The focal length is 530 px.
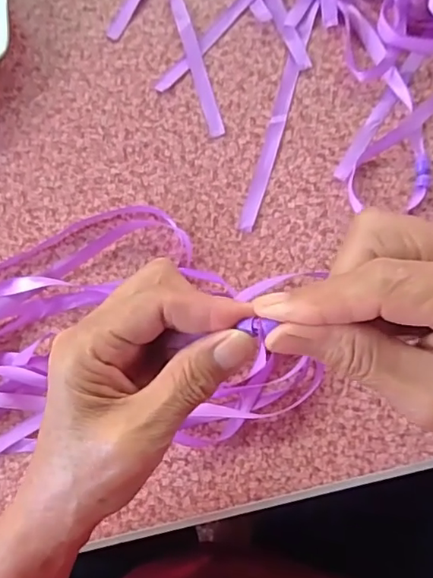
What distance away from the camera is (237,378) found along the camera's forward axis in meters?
0.35

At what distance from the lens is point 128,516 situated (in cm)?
32.3

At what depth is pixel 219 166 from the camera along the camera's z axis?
378 millimetres

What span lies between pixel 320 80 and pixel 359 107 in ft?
0.11

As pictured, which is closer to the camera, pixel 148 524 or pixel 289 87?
pixel 148 524

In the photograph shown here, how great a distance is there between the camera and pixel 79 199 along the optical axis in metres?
0.37

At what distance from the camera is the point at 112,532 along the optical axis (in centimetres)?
32.1

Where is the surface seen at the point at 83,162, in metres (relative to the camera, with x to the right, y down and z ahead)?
(-0.094, -0.088, 0.373)

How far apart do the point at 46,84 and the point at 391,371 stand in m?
0.31

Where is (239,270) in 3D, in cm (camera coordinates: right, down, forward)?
(1.3, -1.1, 36.4)

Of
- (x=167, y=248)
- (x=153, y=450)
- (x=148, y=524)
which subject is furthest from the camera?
(x=167, y=248)

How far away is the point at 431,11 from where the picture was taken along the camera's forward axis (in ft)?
1.30

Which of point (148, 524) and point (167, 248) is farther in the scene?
point (167, 248)

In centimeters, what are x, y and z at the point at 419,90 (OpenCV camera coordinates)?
(13.2, -13.0, 39.6)

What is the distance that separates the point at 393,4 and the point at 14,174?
0.28 meters

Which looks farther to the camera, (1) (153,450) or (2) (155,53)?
(2) (155,53)

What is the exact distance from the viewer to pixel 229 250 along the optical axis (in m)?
0.37

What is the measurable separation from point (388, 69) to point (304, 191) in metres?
0.10

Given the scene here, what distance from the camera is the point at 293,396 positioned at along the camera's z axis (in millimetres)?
347

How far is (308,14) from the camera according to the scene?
40.2cm

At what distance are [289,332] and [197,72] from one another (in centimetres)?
24.8

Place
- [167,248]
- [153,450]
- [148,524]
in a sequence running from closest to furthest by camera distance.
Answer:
[153,450] < [148,524] < [167,248]
